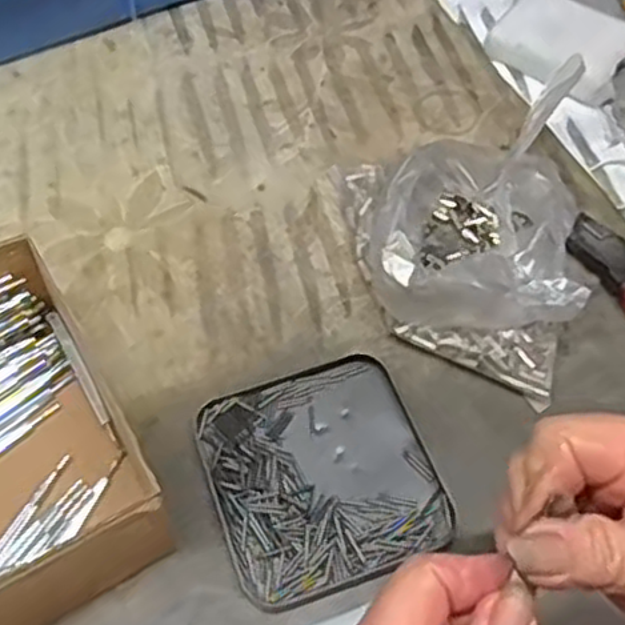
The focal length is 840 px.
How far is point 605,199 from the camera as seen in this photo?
50.0 centimetres

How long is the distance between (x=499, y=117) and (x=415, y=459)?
234mm

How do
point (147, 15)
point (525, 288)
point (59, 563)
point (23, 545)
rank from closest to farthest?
point (59, 563) → point (23, 545) → point (525, 288) → point (147, 15)

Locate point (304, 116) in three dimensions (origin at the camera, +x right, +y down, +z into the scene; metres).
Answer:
(-0.005, -0.124, 0.526)

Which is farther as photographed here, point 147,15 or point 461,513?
point 147,15

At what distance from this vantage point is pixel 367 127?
522 mm

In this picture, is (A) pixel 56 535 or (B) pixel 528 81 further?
(B) pixel 528 81

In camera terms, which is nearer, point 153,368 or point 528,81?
point 153,368

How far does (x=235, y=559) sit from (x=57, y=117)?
11.64 inches

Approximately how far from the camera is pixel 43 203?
483 millimetres

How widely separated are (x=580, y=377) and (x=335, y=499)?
143 mm

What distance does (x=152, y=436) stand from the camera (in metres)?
0.413

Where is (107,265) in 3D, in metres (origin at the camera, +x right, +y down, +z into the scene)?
(-0.115, -0.026, 0.464)

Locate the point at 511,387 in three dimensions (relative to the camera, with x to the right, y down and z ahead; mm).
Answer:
(97, 36, 432)

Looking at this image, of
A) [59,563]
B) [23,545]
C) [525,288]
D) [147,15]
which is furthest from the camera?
[147,15]

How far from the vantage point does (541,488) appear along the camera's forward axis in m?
0.285

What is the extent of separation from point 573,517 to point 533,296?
15.2 centimetres

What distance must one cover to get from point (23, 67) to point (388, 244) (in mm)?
286

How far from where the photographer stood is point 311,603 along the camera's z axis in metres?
0.377

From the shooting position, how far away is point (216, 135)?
0.516 metres

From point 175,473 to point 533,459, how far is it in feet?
0.583

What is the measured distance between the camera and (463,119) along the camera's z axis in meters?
0.528

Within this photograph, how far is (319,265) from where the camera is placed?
471 mm
